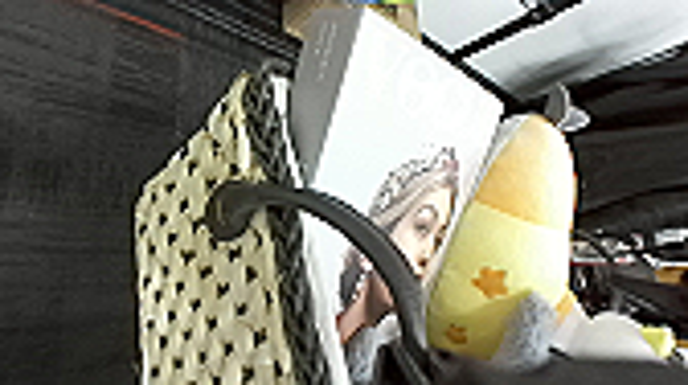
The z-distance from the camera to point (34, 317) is 57 cm.
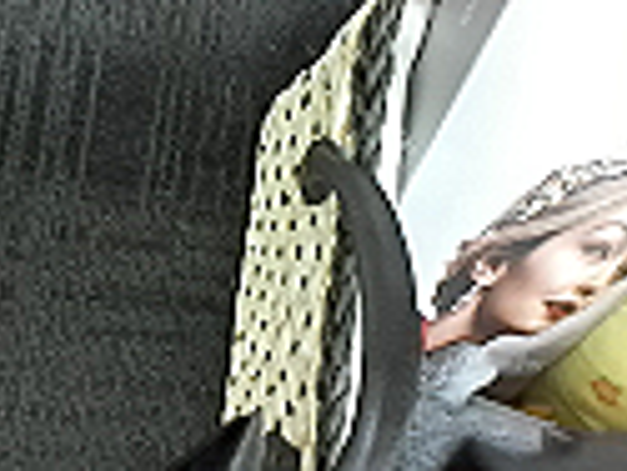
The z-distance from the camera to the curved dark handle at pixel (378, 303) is 11 cm.
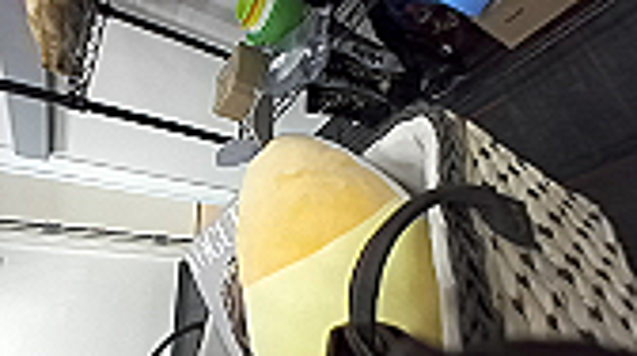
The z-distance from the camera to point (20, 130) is 83 cm.
